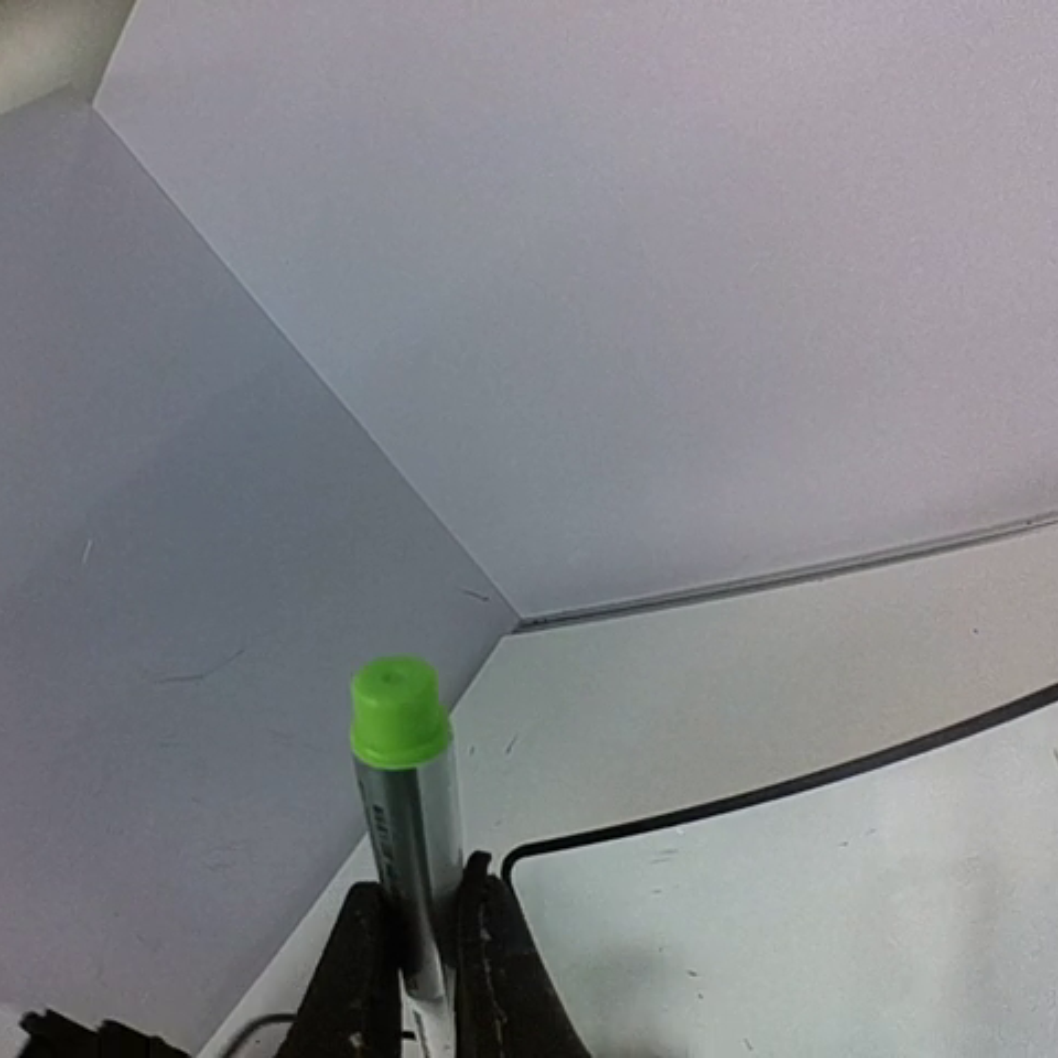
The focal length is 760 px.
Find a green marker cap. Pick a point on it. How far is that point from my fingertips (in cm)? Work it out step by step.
Where the fingertips would meet: at (438, 911), depth: about 9.4 cm
Green marker cap: at (402, 728), depth: about 7.5 cm
Forward = object depth - fingertip depth = 7.5 - 9.4 = -1.9 cm
Right of the fingertips: about -0.4 cm
Down from the fingertips: about -3.1 cm
Total distance = sqrt(forward^2 + right^2 + down^2) = sqrt((-1.9)^2 + (-0.4)^2 + (-3.1)^2) = 3.7 cm
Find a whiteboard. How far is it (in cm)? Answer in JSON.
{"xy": [931, 893], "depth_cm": 22.9}
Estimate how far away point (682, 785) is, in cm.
57.8
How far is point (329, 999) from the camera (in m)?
0.066
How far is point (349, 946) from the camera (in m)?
0.075
